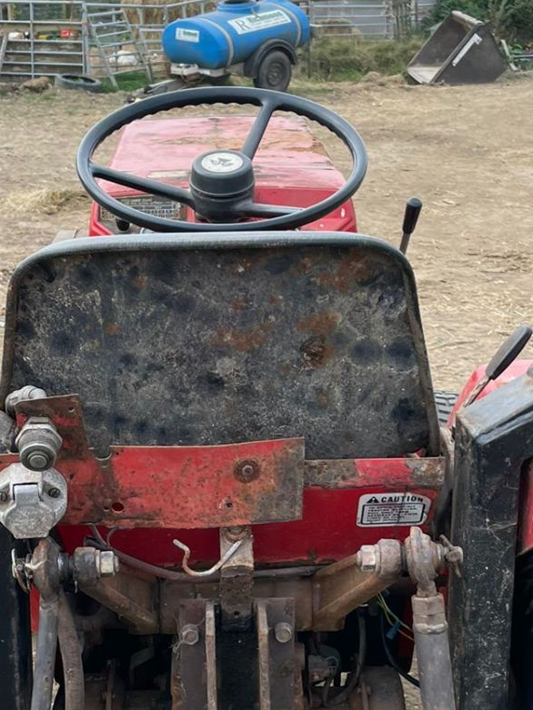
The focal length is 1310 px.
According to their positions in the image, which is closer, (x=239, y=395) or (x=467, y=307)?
(x=239, y=395)

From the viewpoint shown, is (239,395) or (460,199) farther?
(460,199)

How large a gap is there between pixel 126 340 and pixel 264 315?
0.22m

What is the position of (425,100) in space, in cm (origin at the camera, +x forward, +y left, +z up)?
(1823, -213, 338)

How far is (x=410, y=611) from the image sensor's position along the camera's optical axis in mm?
2464

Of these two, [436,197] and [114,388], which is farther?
[436,197]

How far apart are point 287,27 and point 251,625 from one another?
17112 mm

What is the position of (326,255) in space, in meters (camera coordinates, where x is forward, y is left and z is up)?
(1.97, -0.09, 0.14)

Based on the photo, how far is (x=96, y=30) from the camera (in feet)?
62.9

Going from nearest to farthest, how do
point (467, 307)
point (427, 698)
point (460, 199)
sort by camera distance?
point (427, 698)
point (467, 307)
point (460, 199)

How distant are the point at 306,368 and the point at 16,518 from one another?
0.53 metres

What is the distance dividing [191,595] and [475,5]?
82.0 feet

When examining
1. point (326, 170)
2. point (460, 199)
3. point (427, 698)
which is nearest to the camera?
point (427, 698)

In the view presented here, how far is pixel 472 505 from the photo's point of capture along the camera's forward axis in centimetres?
202

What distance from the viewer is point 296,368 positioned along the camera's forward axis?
81.5 inches

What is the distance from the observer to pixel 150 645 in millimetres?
2429

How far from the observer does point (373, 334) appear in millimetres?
2051

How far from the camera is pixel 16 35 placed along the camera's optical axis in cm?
1870

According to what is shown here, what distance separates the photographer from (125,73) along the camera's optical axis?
63.4 ft

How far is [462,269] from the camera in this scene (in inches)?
339

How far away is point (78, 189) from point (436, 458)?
8.85 metres

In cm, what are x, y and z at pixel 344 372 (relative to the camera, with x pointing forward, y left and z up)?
(208, -12, -3)

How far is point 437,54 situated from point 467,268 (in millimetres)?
13180
